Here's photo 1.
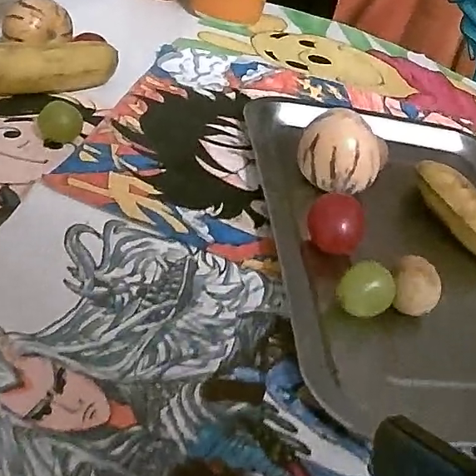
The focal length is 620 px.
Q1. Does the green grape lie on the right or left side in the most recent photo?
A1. right

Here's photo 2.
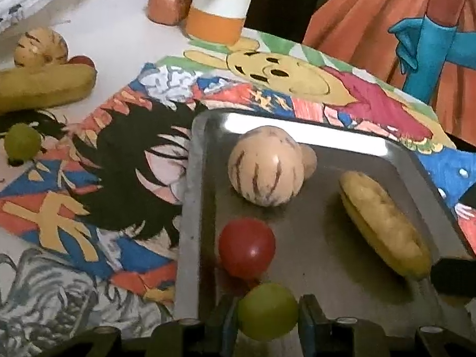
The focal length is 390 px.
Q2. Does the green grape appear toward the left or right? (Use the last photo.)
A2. left

